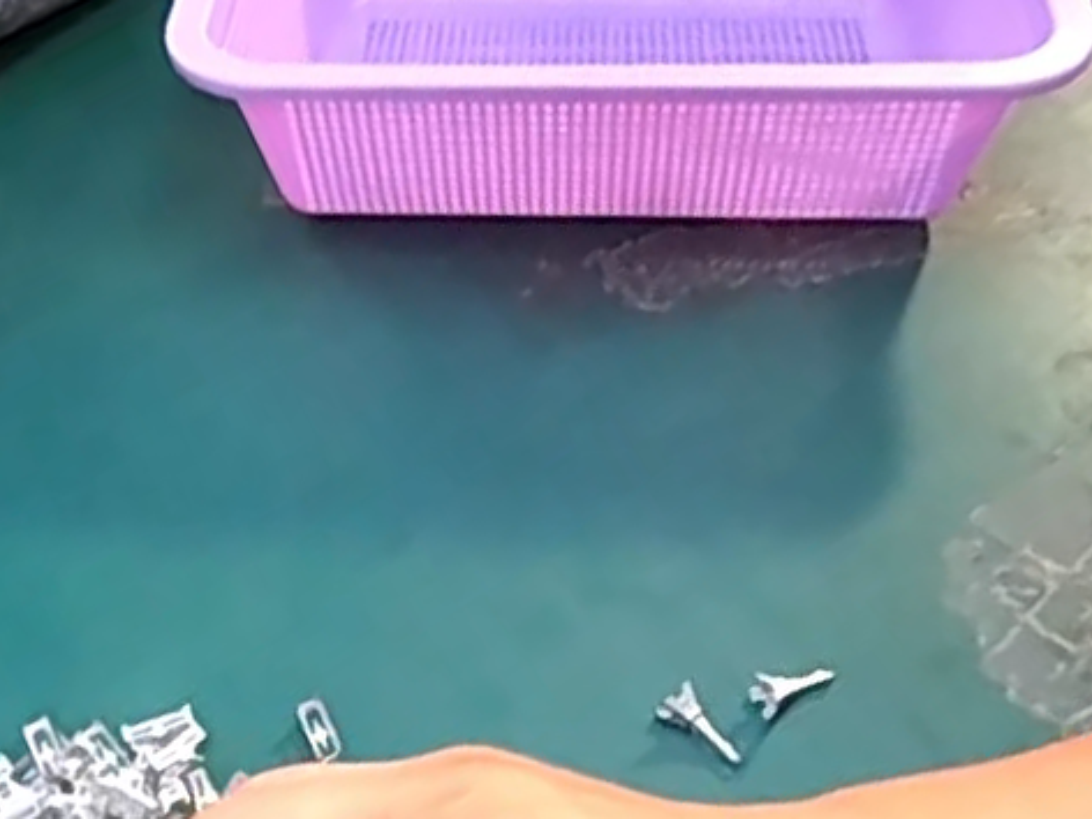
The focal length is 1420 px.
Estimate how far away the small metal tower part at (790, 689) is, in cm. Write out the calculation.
Endpoints: (761, 719), (834, 670)
True size ≈ 2.0 cm
Size in pixels = √((834 − 761)² + (719 − 670)²) = 88 px
Distance = focal length × true size ÷ size in pixels = 1420 × 2.0 ÷ 88 = 32.3 cm
